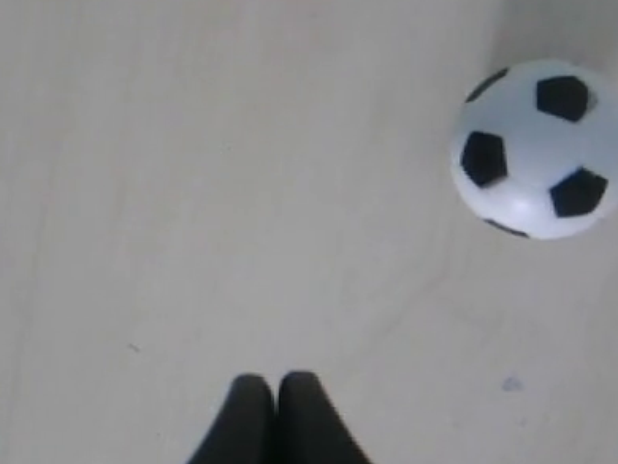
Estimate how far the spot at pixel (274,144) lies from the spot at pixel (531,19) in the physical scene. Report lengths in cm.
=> 6.2cm
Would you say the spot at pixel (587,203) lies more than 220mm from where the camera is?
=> No
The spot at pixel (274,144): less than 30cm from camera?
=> Yes
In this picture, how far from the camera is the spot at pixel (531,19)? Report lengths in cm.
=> 16.9cm
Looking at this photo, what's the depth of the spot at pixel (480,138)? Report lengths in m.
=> 0.149m
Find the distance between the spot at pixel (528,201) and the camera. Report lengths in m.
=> 0.146m
